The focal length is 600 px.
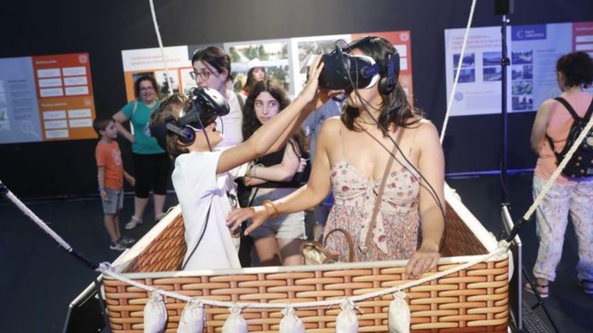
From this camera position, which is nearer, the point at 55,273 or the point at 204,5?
the point at 55,273

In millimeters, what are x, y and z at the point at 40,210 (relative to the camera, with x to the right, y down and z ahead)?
(-2855, 490, 6906)

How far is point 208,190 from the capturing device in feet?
5.88

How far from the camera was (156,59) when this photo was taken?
6988mm

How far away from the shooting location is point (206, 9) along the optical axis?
270 inches

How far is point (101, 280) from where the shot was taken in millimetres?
1455

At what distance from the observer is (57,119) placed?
7.23m

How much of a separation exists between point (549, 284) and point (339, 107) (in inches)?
81.3

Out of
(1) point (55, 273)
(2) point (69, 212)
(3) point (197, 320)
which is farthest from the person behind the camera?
(2) point (69, 212)

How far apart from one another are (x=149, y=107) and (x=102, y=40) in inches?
78.1

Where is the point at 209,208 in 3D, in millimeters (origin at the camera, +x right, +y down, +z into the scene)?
(-261, 128, 1835)

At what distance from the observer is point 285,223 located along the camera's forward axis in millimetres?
2970

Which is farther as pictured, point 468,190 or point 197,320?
point 468,190

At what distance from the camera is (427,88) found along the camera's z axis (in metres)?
6.86

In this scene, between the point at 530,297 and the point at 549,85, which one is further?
the point at 549,85

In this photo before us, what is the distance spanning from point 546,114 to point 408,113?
71.6 inches

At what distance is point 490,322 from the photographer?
1.34 meters

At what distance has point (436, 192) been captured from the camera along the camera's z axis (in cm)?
173

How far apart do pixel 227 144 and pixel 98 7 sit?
481 centimetres

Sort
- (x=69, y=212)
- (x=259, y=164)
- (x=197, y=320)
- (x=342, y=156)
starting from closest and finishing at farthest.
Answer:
(x=197, y=320) < (x=342, y=156) < (x=259, y=164) < (x=69, y=212)

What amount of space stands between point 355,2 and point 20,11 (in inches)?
150

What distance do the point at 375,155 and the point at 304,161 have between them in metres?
1.08

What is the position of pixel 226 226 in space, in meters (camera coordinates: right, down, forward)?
(-0.22, 0.19, 1.87)
